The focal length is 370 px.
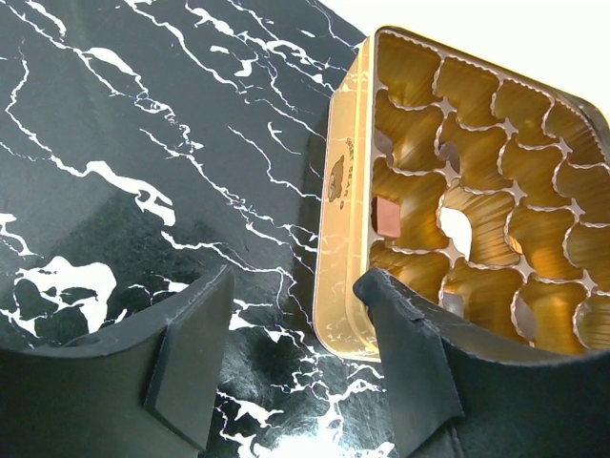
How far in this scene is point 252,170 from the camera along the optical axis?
21.6cm

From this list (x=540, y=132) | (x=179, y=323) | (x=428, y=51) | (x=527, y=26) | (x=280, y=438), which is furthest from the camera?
(x=527, y=26)

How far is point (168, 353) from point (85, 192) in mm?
137

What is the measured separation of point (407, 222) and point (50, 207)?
184mm

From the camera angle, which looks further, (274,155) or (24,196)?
(274,155)

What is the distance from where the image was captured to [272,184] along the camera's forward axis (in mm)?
217

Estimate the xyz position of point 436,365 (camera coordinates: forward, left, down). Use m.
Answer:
(0.079, -0.028, 0.028)

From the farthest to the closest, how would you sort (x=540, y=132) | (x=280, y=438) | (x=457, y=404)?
(x=540, y=132)
(x=280, y=438)
(x=457, y=404)

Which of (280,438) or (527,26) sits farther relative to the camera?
(527,26)

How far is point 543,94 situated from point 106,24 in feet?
0.877

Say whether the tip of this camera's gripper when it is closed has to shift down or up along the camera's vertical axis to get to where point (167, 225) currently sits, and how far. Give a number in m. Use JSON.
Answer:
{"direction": "up", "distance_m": 0.023}

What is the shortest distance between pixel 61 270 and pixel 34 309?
0.019 meters

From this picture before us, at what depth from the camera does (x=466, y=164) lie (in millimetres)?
243

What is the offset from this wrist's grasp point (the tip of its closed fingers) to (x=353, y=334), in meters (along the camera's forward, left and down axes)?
(0.005, -0.021, 0.023)

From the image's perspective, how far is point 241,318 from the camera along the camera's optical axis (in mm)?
187

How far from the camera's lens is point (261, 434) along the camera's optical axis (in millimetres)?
172

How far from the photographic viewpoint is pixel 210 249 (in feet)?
0.634

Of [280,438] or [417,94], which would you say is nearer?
[280,438]

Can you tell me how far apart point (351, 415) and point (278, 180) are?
0.133 meters

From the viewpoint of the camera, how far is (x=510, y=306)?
0.201 metres

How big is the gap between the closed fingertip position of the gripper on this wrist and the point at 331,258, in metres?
0.037

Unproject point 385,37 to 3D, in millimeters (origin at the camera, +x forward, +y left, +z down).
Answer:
(206, -44, -109)

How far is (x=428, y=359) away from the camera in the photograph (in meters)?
0.084

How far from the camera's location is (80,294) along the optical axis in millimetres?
168

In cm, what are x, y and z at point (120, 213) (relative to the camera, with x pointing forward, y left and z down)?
(18.5, 9.3, -1.0)

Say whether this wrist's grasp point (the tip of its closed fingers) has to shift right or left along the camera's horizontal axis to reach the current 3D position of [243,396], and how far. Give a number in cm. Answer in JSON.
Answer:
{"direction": "left", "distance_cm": 2.8}

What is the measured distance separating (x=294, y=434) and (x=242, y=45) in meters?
0.233
